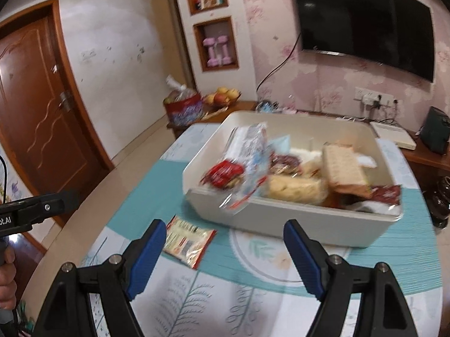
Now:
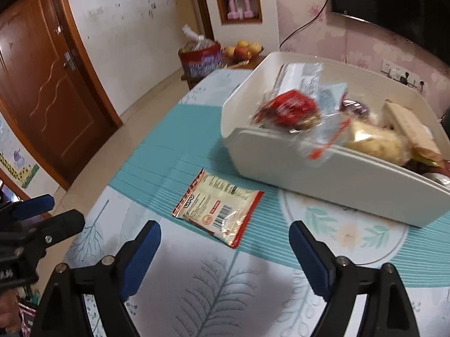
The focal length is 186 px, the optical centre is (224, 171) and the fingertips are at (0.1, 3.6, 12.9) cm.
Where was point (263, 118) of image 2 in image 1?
[205, 182]
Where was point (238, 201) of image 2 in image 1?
[198, 238]
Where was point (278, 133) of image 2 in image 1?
[215, 191]
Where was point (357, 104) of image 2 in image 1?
[286, 157]
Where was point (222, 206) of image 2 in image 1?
[187, 241]
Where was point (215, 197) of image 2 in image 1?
[182, 235]
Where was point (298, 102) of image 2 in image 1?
[225, 170]
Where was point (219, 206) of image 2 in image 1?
[185, 241]
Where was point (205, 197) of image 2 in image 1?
[176, 235]
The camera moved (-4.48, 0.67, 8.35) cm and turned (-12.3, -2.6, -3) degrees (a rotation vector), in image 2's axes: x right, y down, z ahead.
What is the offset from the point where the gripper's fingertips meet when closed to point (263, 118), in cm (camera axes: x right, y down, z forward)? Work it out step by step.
Match in image 1: (205, 182)
Lens distortion: small
Without the rotation = (205, 182) rotated by (12.3, 2.6, 3) degrees = (214, 141)
Shift in x = 214 - 263 = -49 px
Pixels from centre = 214 - 224 = -10 px
Depth = (focal length · move right - pixels from centre · move ahead) / shift = (186 · (-4.48) - (-10) · 8.35) / (-49) = (-833.28 - (-83.5)) / (-49) = -749.78 / (-49) = 15.3 cm
Right of the camera ≈ 3.4 cm
Down from the camera ≈ -4.6 cm
From the fingertips = (right, down, depth) - fingertips = (3.4, -4.6, 15.3) - (0.1, 3.6, 12.9) = (3.3, -8.2, 2.4) cm
Would the fingertips close on that exact spot? no
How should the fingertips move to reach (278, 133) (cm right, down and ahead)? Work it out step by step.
Match in image 1: (215, 191)
Lens distortion: small
Without the rotation = (215, 191) rotated by (12.3, 2.6, 3) degrees = (223, 151)
Shift in x = 223 - 278 = -55 px
Pixels from centre = 223 - 224 = -1 px
Depth = (focal length · move right - pixels from centre · move ahead) / shift = (186 · (-4.48) - (-1) · 8.35) / (-55) = (-833.28 - (-8.35)) / (-55) = -824.93 / (-55) = 15.0 cm
Right of the camera ≈ 4.6 cm
Down from the camera ≈ -3.2 cm
From the fingertips = (right, down, depth) - fingertips = (4.6, -3.2, 15.0) - (0.1, 3.6, 12.9) = (4.5, -6.8, 2.1) cm
Would the fingertips close on that exact spot? no
